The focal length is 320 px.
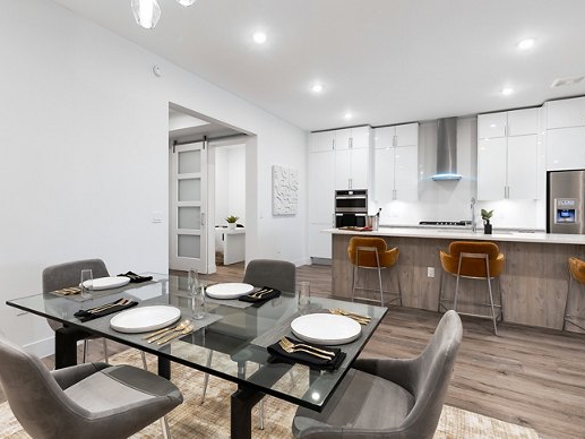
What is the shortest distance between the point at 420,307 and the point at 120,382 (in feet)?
10.9

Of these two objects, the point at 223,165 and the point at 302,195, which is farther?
the point at 223,165

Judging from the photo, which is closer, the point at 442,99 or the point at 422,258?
the point at 422,258

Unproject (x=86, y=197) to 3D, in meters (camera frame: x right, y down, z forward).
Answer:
(-1.79, -0.19, 2.71)

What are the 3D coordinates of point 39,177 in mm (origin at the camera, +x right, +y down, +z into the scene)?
(-1965, -328, 2406)

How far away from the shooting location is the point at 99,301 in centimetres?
164

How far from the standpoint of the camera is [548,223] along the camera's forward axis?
186 inches

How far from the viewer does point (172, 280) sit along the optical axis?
213 centimetres

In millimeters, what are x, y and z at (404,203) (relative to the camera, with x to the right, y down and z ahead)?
(2218, -324, 6300)

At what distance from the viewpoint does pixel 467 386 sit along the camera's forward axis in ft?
7.12

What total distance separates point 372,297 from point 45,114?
3805 mm

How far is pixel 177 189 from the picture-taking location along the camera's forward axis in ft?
19.5

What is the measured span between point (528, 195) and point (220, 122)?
483 centimetres

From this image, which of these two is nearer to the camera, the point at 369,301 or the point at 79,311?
the point at 79,311

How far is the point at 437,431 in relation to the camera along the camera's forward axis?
1.70 metres

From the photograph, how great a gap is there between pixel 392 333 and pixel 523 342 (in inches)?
44.6

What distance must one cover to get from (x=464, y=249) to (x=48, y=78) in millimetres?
3899

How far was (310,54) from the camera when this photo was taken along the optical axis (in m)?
3.35

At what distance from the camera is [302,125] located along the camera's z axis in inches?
241

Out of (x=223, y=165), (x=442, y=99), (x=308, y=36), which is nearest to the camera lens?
(x=308, y=36)

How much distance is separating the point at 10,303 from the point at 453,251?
3414mm

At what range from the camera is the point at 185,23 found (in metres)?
2.78

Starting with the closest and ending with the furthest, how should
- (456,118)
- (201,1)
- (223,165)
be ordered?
1. (201,1)
2. (456,118)
3. (223,165)
